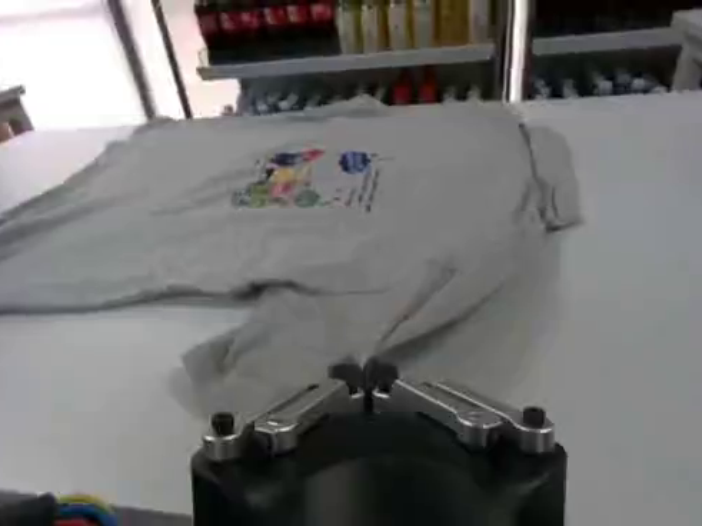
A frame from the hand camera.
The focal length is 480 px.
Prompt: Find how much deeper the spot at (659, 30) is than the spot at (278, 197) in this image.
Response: 665 mm

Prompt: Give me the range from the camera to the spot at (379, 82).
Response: 1582 mm

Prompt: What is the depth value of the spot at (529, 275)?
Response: 329 mm

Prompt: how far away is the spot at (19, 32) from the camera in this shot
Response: 2262 mm

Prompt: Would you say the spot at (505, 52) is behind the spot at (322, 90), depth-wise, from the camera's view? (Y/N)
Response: N

